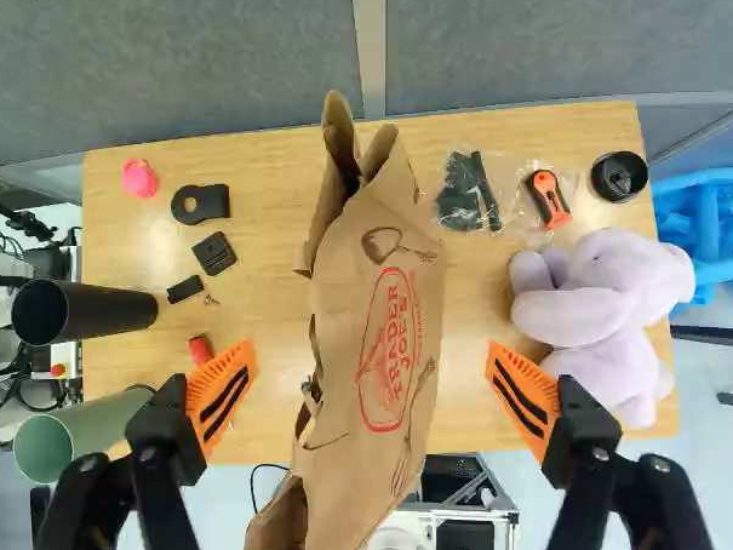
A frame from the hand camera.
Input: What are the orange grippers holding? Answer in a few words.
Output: Nothing
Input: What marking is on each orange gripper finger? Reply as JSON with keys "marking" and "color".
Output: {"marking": "stripes", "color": "black"}
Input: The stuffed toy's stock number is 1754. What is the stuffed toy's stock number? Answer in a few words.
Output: 1754
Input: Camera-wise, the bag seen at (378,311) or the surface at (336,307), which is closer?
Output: The surface at (336,307)
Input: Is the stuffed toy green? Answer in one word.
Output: No
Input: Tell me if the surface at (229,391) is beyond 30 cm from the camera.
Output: Nope
